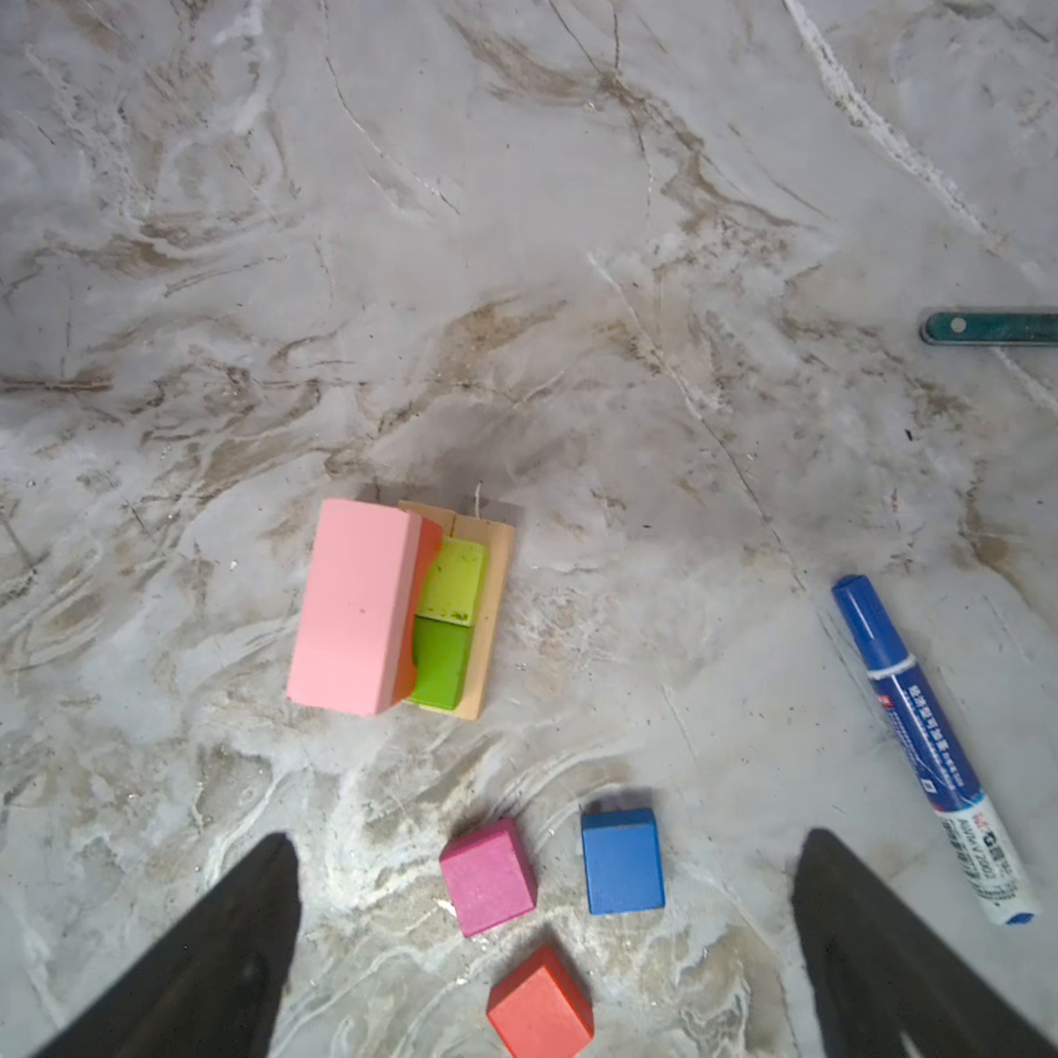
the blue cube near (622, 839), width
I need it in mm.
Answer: 29 mm
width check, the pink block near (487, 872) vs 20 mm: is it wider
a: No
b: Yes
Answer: b
